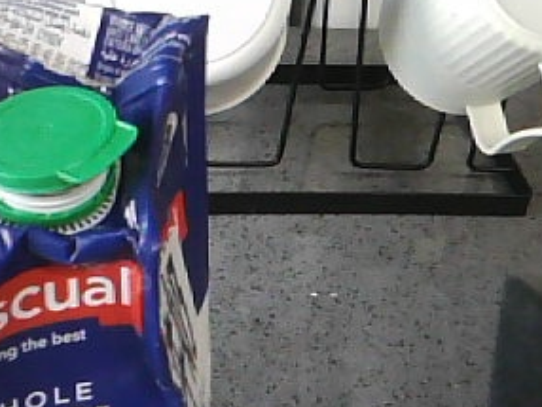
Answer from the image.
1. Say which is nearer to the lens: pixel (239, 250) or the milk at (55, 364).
It looks like the milk at (55, 364) is nearer.
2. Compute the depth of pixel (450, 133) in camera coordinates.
Estimated at 21.3 inches.
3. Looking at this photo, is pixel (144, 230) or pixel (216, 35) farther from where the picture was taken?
It would be pixel (216, 35).
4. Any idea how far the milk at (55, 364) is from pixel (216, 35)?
roughly 7.7 inches
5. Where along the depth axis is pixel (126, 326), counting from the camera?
That's 7.9 inches.
